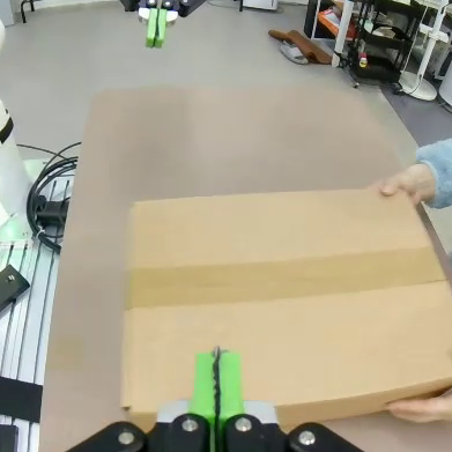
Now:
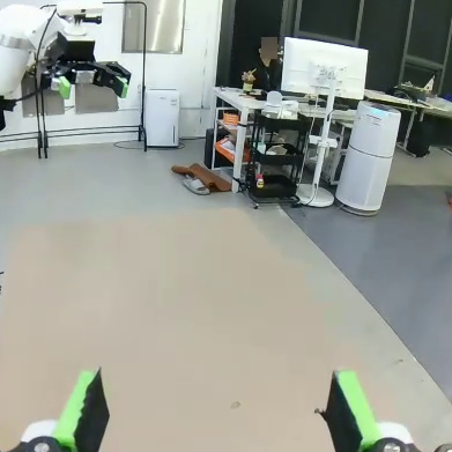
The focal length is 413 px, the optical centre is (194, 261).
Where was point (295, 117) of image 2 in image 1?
[407, 2]
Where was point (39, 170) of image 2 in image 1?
[125, 26]
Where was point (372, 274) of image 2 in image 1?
out of view
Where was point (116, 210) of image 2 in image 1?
[206, 71]
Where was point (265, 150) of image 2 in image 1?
[372, 30]
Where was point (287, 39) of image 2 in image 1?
out of view
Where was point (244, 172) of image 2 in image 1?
[346, 48]
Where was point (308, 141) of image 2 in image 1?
[418, 29]
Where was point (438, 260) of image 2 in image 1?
out of view
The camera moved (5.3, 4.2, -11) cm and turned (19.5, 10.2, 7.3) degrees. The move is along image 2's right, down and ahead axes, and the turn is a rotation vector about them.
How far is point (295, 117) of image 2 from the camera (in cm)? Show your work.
Match in image 1: (407, 2)
Lens distortion: too large to triangulate
Depth ≈ 285.6 cm
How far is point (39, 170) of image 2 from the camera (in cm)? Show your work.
Match in image 1: (125, 26)
Lens distortion: too large to triangulate
Depth ≈ 347.8 cm
